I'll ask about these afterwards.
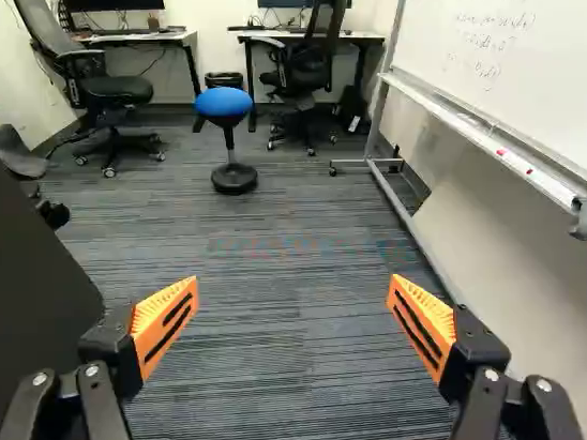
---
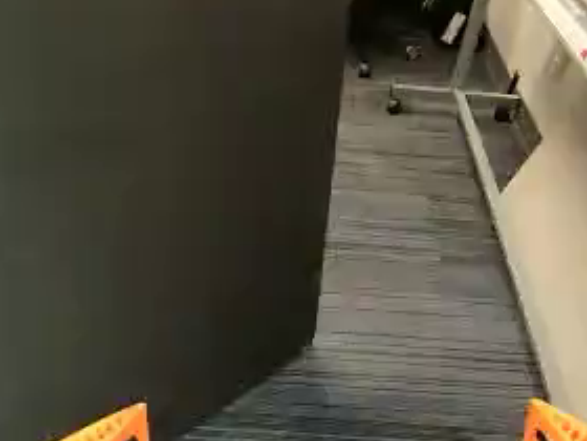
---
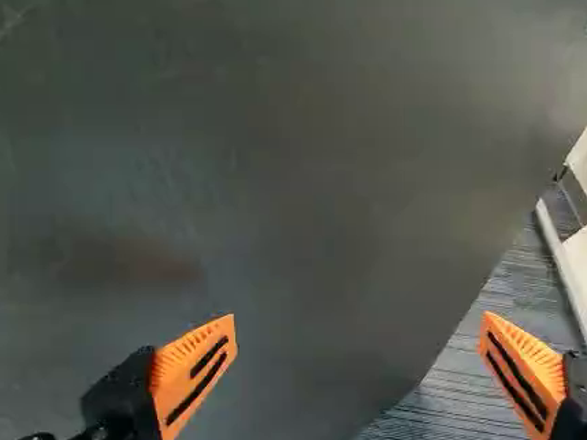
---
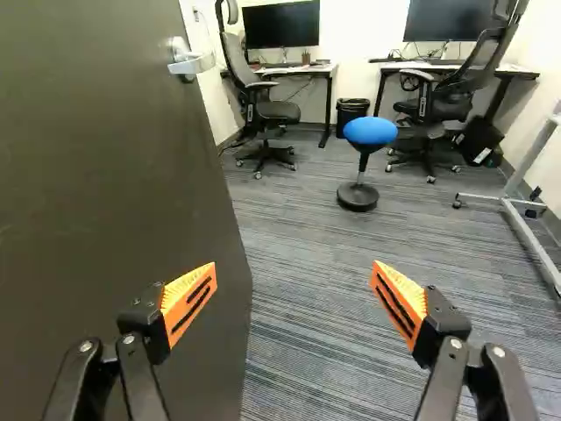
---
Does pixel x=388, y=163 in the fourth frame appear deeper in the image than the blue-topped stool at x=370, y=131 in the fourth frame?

yep

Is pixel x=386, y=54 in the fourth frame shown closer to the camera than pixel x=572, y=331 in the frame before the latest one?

nope

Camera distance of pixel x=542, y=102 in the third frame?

about 27.7 centimeters

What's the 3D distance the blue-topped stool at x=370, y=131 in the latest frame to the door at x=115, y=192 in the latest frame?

about 128.7 centimeters

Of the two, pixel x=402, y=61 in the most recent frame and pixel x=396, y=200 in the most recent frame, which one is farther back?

pixel x=402, y=61 in the most recent frame

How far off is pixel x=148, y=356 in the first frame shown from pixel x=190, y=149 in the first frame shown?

about 234.7 centimeters

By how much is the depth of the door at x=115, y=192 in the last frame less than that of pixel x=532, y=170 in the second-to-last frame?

9.8 centimeters

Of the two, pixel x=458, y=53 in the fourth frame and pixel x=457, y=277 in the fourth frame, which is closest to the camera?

pixel x=457, y=277 in the fourth frame

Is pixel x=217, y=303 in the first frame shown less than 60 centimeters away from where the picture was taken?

nope

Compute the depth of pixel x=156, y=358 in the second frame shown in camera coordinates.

about 90.5 centimeters

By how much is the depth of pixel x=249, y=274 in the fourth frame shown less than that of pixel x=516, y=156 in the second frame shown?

100.1 centimeters

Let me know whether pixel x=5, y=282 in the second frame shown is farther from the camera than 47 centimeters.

yep

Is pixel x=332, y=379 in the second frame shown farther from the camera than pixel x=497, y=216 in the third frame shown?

yep

